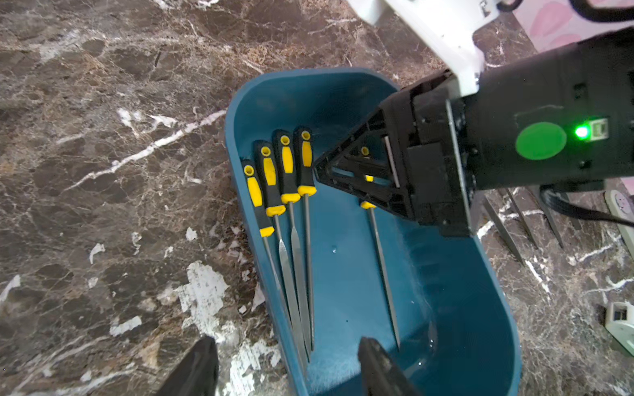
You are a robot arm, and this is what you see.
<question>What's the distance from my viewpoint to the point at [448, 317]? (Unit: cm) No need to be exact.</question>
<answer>24cm</answer>
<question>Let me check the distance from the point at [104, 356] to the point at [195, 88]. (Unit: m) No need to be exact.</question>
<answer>0.20m</answer>
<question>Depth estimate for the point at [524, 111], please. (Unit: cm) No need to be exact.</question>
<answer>12cm</answer>
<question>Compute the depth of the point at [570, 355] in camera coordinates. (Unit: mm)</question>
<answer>318mm</answer>
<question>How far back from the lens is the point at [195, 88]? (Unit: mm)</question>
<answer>236mm</answer>
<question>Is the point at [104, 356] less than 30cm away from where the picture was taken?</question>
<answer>yep</answer>
